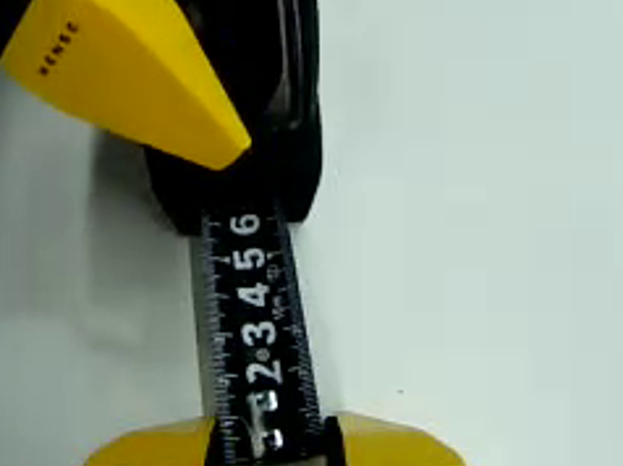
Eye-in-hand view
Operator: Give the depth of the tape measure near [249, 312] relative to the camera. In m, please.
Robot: 0.12 m, roughly.
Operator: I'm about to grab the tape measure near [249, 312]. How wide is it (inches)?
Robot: Looks like 1 in.
